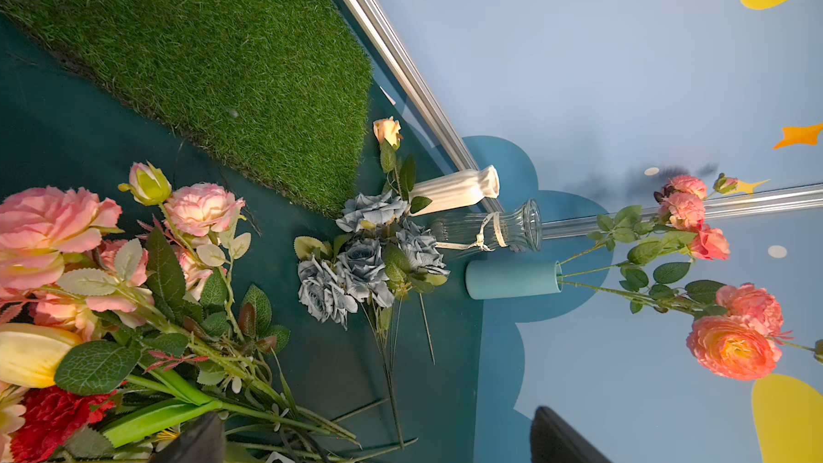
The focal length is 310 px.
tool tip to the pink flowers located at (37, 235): 21 centimeters
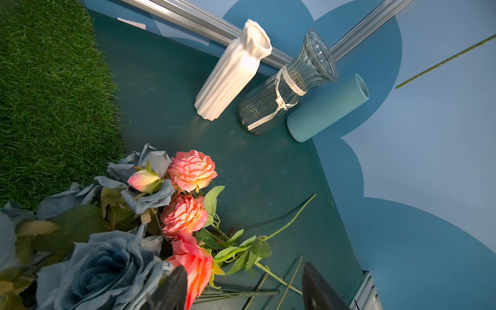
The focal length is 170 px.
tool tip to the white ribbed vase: 26 centimeters
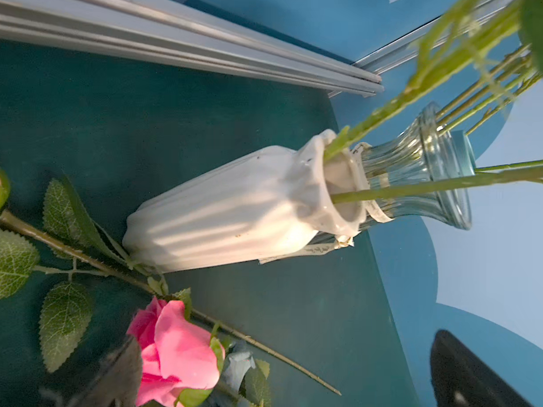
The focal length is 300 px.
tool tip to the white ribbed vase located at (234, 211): 8 centimeters
